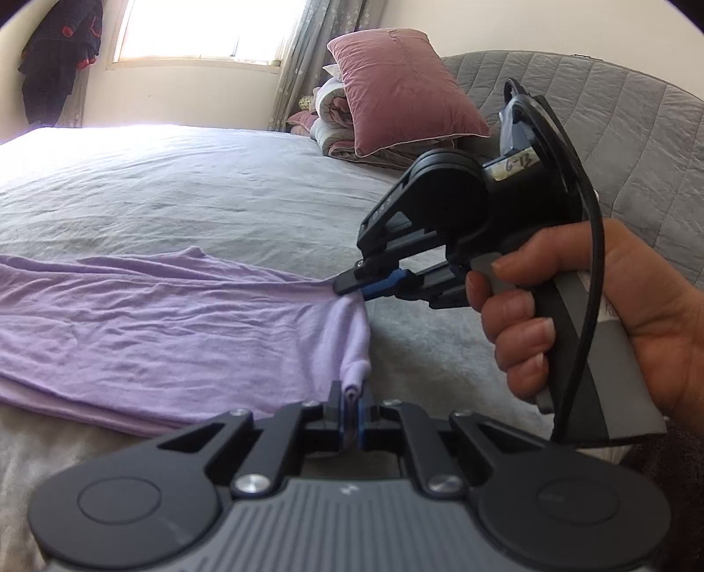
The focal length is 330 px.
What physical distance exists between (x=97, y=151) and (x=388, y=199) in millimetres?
895

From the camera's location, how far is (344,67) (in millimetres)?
914

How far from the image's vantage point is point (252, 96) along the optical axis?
2057 mm

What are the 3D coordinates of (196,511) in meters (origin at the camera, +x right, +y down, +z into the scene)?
(-0.029, 0.038, 0.049)

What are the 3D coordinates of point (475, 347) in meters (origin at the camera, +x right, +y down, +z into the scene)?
(0.101, 0.030, 0.249)

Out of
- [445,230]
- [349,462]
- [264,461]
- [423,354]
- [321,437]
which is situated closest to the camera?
[264,461]

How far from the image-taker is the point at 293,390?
0.565 ft

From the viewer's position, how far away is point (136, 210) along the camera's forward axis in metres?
0.335

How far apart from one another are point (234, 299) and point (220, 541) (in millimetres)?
198

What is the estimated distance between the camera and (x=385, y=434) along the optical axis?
9.7 centimetres

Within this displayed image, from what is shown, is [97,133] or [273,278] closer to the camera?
[273,278]

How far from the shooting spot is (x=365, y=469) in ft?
0.479

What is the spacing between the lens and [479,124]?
2.659ft

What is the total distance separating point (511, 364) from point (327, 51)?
269.5cm

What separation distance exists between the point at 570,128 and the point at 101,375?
1.131m

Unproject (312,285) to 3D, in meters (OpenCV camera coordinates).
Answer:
(-0.029, -0.019, 0.252)

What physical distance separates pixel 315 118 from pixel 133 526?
2106mm

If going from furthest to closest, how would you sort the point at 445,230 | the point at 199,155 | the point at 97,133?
the point at 97,133 → the point at 199,155 → the point at 445,230

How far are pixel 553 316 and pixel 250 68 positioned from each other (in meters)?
2.731

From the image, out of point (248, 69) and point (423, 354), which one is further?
point (248, 69)

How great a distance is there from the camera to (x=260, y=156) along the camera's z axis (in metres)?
0.769

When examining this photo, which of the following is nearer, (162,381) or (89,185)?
(162,381)

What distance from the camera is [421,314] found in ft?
0.920
